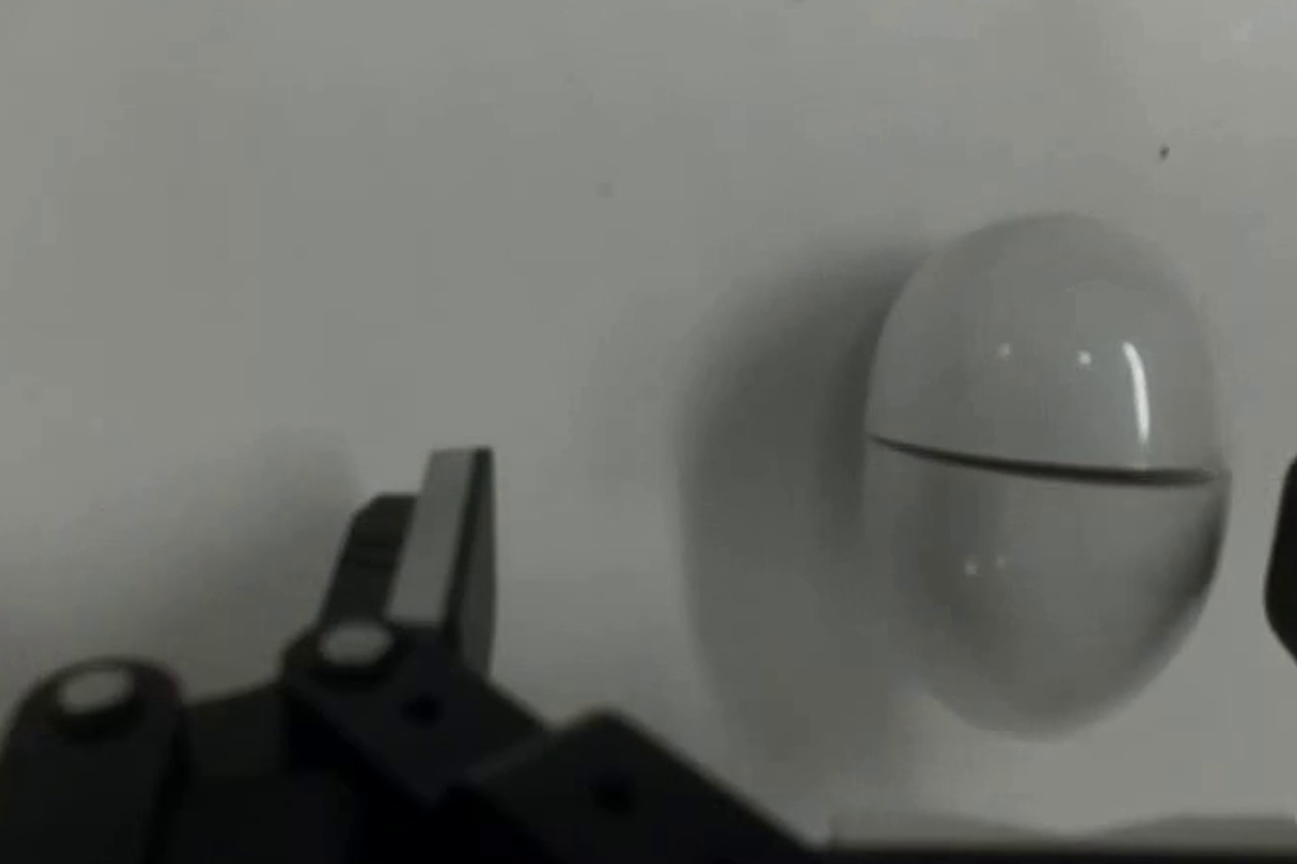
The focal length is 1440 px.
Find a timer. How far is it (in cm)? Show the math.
Position in the image: (1047, 576)
Edge pixels: (1005, 222), (1077, 722)
Span in the image = sqrt((1077 - 1005)**2 + (722 - 222)**2) = 505 px
Real span ~ 5.8 cm
Distance from the camera = focal length * real span / span in the image = 1440 * 5.8 / 505 = 16.5 cm
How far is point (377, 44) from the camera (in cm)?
17.5
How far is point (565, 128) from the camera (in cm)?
17.8
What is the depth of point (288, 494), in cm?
17.9
